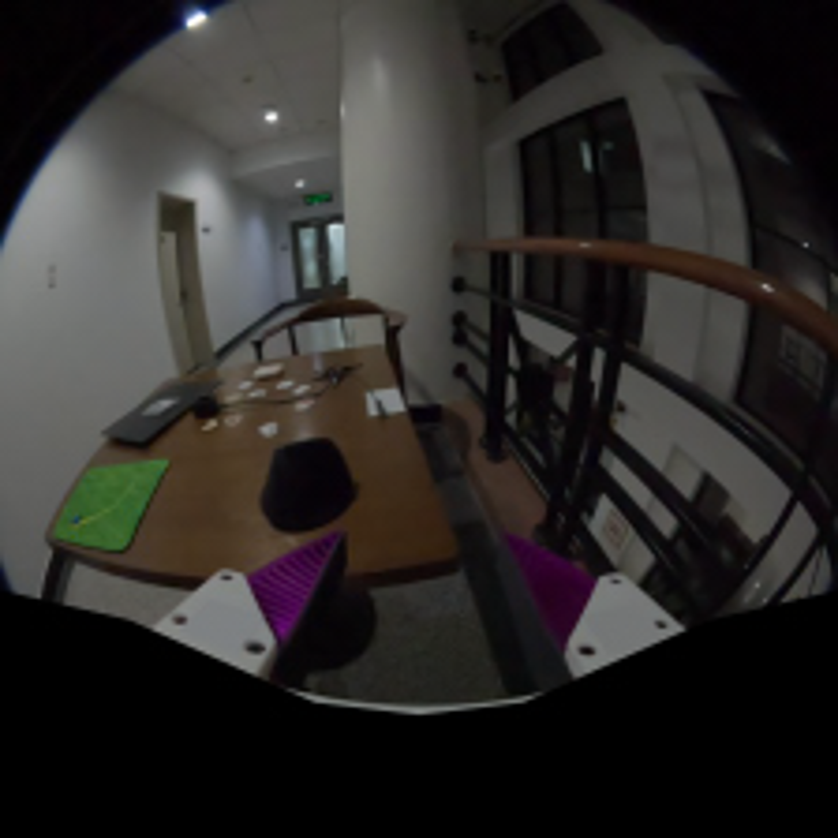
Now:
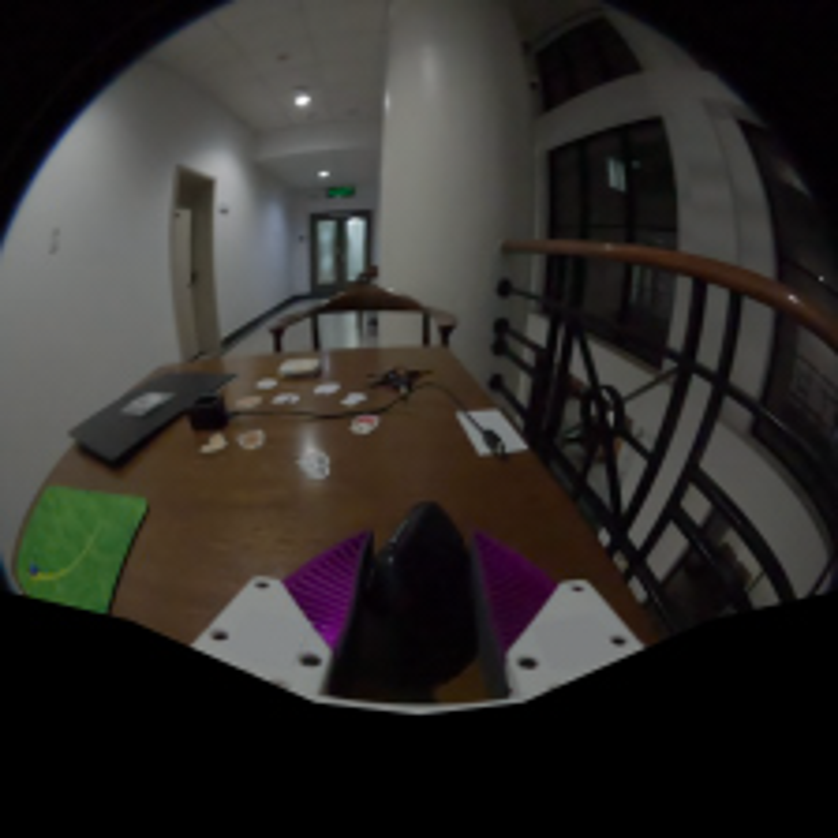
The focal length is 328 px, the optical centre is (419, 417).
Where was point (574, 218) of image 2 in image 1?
[548, 205]
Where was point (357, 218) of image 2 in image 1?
[337, 223]
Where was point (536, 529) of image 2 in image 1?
[386, 455]
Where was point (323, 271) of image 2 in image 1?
[308, 277]
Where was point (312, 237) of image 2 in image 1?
[294, 245]
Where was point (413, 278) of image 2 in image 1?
[376, 284]
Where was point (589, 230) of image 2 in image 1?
[563, 214]
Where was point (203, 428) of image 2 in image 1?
[203, 416]
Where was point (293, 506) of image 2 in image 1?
[253, 451]
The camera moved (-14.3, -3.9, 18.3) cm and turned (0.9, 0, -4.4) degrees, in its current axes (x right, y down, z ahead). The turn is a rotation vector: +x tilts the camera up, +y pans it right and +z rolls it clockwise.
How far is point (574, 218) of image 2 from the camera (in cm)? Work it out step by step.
In image 1: (548, 205)
Lens distortion: too large to triangulate
Depth by eye ~ 421.5 cm
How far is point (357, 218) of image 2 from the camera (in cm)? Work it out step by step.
In image 1: (337, 223)
Lens distortion: too large to triangulate
Depth by eye ~ 557.7 cm
